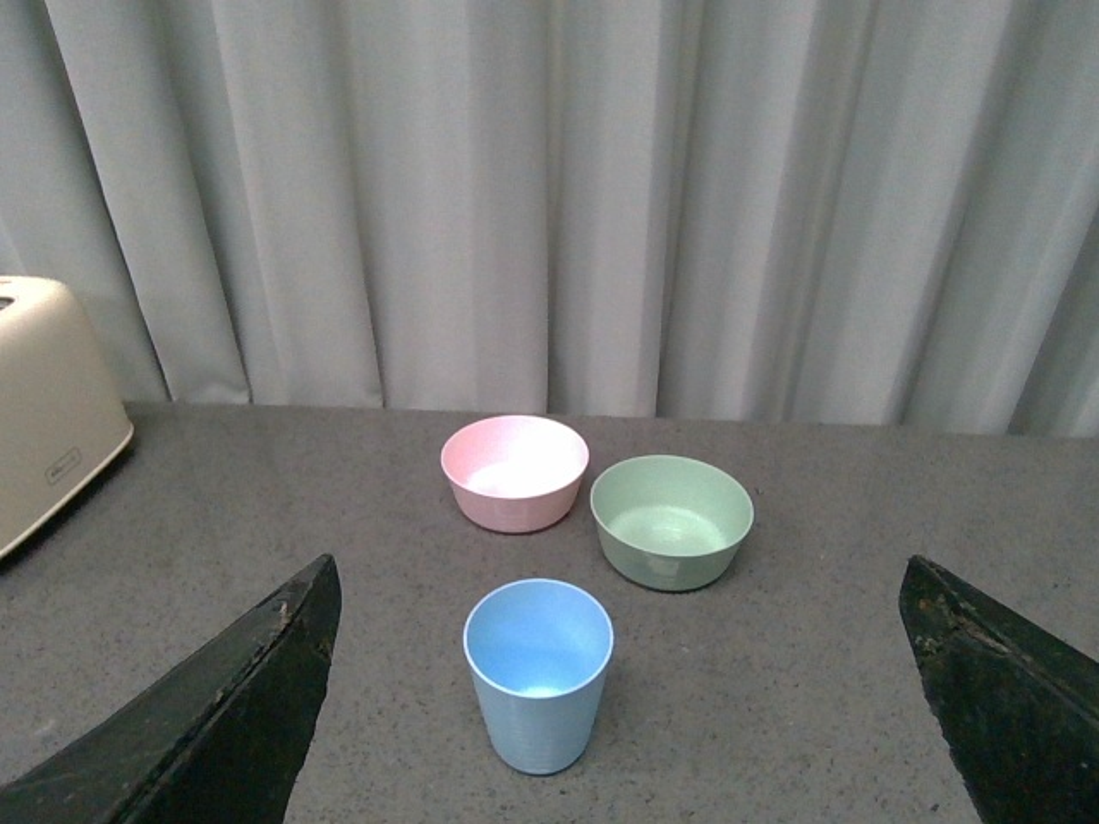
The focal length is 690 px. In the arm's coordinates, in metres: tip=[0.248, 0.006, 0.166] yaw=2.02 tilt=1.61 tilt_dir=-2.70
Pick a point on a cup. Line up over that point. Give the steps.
Cup: at (540, 636)
Where the gripper would land: below the picture
Gap right in the picture ≈ -0.018 m
Gap up in the picture ≈ 0.213 m
Picture right, in the arm's axes = (cos(yaw), sin(yaw)) = (cos(2.02), sin(2.02)) = (-0.434, 0.901)
Picture up, in the arm's axes = (-sin(yaw), cos(yaw)) = (-0.901, -0.434)
Move = gap right × picture right + gap up × picture up = -0.018 × (-0.434, 0.901) + 0.213 × (-0.901, -0.434) = (-0.184, -0.109) m
Goal = tip + move = (0.248, 0.006) + (-0.184, -0.109) = (0.064, -0.103) m
Distance to move = √((-0.184)² + (-0.109)²) = 0.214 m
Lined up already (within 0.02 m)? 0.214 ≥ 0.02, so no
